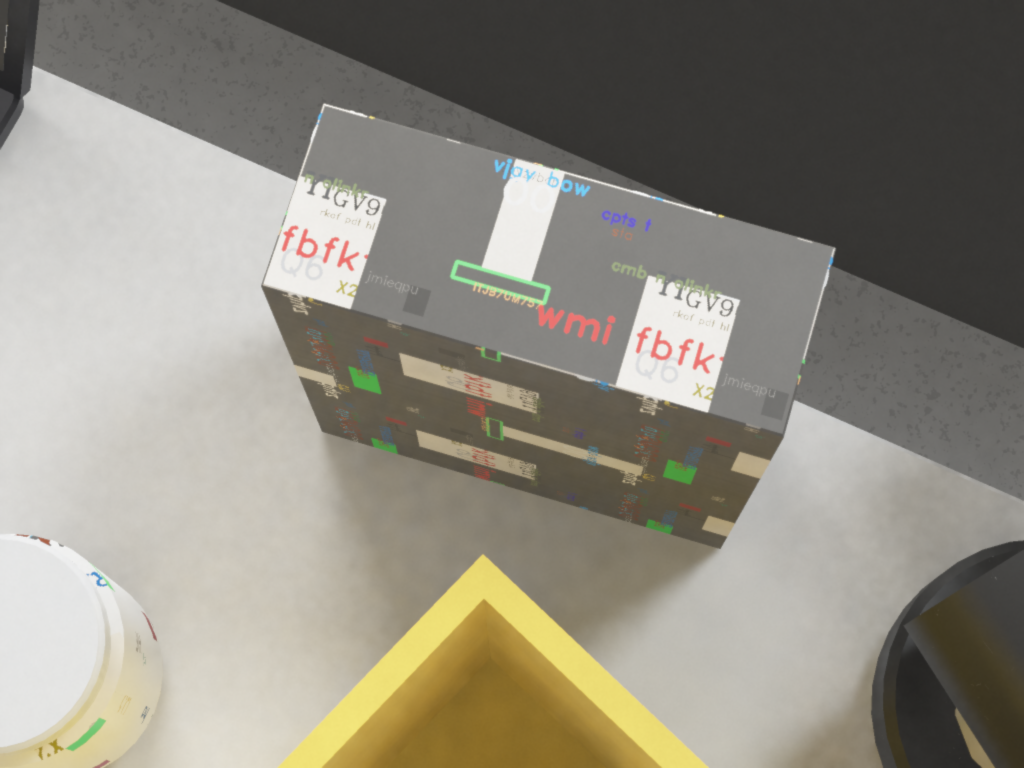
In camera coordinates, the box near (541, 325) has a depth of 645 mm.
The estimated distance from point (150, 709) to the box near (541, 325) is 264 mm.
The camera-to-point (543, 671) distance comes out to 703 mm.
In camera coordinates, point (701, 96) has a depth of 1334 mm.
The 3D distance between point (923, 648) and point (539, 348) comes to 182 mm.
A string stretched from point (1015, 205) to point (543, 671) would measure 678 mm.
